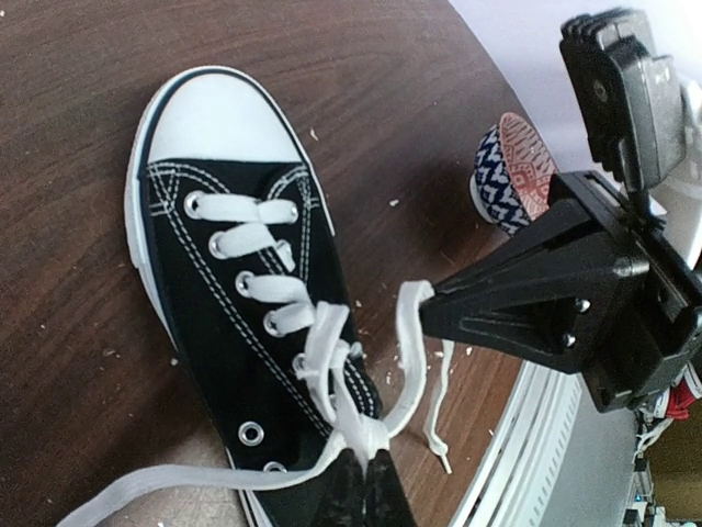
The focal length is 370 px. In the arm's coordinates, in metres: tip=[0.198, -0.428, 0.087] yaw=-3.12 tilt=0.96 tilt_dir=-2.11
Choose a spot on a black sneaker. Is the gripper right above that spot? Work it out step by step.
Black sneaker: at (230, 231)
Spot straight below the gripper: (293, 448)
Offset right in the picture ≈ -0.035 m
Offset up in the picture ≈ 0.073 m
Picture right, in the arm's axes = (cos(yaw), sin(yaw)) = (cos(-3.12), sin(-3.12)) = (-1.000, -0.022)
Picture up, in the arm's axes = (-sin(yaw), cos(yaw)) = (0.022, -1.000)
Move = offset right × picture right + offset up × picture up = -0.035 × (-1.000, -0.022) + 0.073 × (0.022, -1.000) = (0.037, -0.072) m
New position = tip + move = (0.198, -0.428) + (0.037, -0.072) = (0.235, -0.500) m
Distance to move = √(0.037² + (-0.072)²) = 0.081 m
Lined up (within 0.02 m)? 0.081 ≥ 0.02, so no
